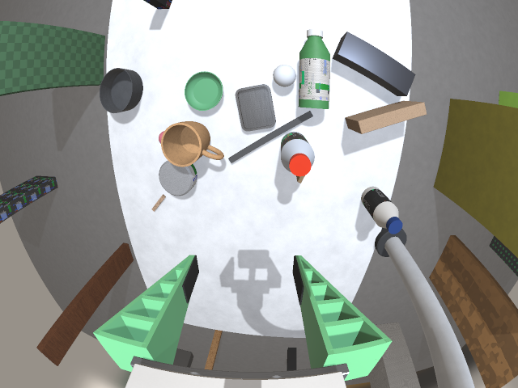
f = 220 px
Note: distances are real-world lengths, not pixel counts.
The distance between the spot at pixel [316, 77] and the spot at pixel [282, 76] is 6 centimeters.
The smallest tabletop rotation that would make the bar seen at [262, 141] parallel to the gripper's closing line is 32°.
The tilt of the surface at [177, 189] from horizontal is 0°.
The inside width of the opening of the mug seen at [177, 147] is 8 centimeters.
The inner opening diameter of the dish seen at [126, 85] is 10 centimeters.
